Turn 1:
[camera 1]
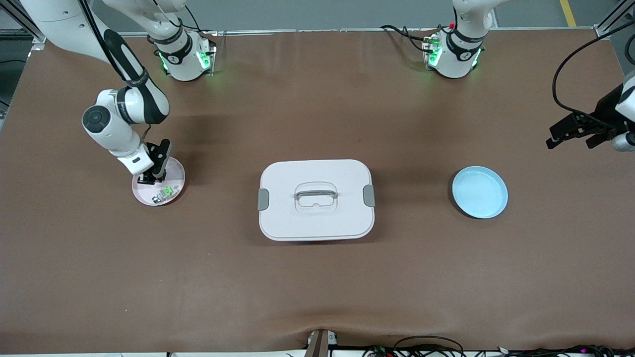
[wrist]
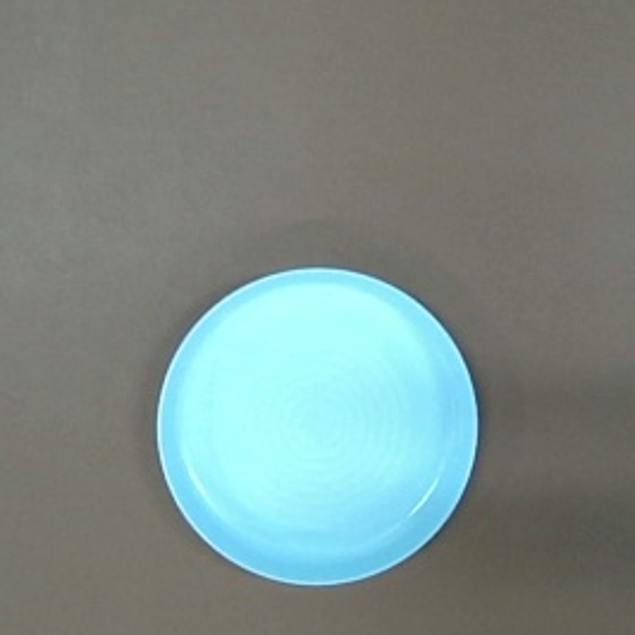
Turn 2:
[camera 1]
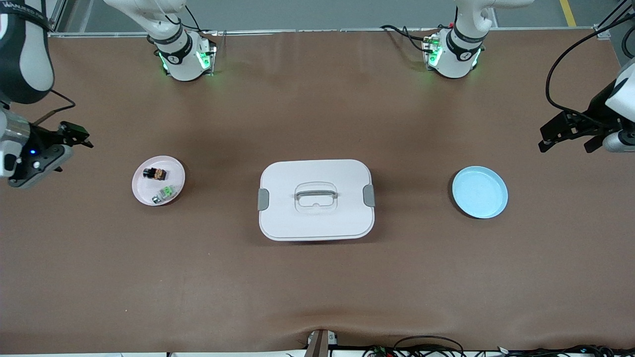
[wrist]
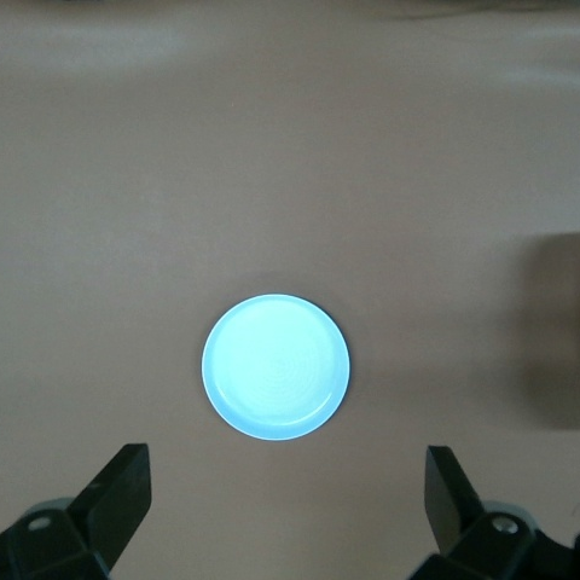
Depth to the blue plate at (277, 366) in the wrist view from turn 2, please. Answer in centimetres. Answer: 60.3 cm
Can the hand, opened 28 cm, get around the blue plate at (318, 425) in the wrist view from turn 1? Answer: Yes
